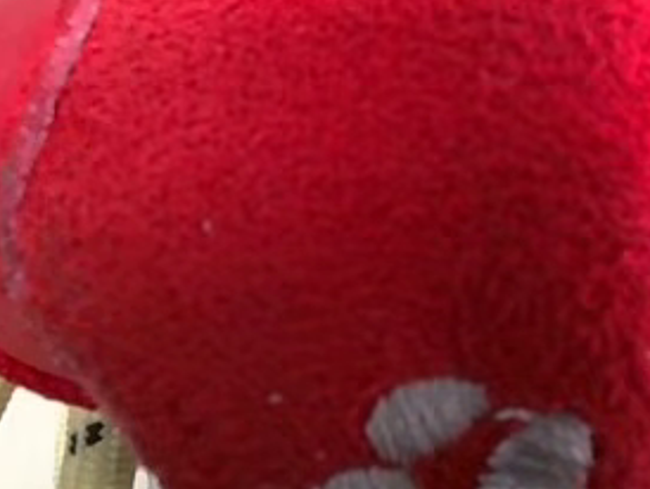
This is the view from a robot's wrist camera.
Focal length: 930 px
Guess how far the spot at (273, 364) is from the lens. A rough figure will do.

6 cm

From this vantage point, how far off is the spot at (22, 141)? A rough figure will do.

6 cm

depth of the spot at (494, 67)
A rough figure will do.

5 cm

Depth reading at the spot at (511, 233)? A rough figure will do.

6 cm

I'd like the distance from the camera to the spot at (150, 418). A rough figure will do.

6 cm

Determine the distance from the spot at (150, 418) to the spot at (247, 186). A rough figure will do.

2 cm

